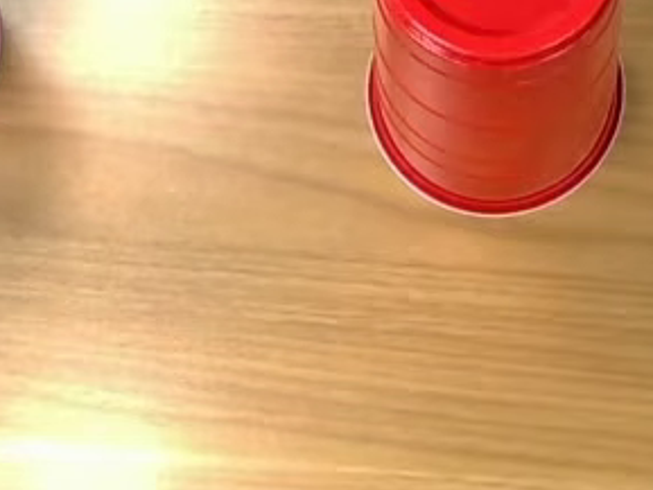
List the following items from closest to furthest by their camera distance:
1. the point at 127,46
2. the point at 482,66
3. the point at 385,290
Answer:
the point at 482,66, the point at 385,290, the point at 127,46

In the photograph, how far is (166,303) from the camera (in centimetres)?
34.0

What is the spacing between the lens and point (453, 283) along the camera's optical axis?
32.3 cm

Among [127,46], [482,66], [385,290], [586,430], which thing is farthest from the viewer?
[127,46]

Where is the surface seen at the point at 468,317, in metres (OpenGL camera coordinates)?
(0.053, -0.027, -0.320)

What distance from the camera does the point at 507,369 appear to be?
0.314 m

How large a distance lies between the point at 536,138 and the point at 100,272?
174mm

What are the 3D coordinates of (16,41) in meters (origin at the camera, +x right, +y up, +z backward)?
(-0.118, 0.079, -0.366)

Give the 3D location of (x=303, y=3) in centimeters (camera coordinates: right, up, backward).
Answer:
(-0.7, 9.3, -34.9)

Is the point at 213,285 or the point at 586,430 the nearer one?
the point at 586,430

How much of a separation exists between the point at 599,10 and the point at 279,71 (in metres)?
0.158

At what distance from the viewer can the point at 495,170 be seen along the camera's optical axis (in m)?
0.288

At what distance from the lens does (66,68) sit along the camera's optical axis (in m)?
0.361

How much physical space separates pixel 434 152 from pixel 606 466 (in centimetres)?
12.9

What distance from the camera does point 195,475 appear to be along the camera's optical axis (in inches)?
12.92

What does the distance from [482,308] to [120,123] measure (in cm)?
15.5

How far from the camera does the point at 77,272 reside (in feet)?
1.141

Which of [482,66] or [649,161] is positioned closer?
[482,66]

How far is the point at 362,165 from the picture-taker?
335 millimetres

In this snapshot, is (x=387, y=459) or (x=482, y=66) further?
(x=387, y=459)

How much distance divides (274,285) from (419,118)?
0.317ft

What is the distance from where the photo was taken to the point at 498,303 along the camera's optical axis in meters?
0.319

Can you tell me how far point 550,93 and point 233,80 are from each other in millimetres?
149
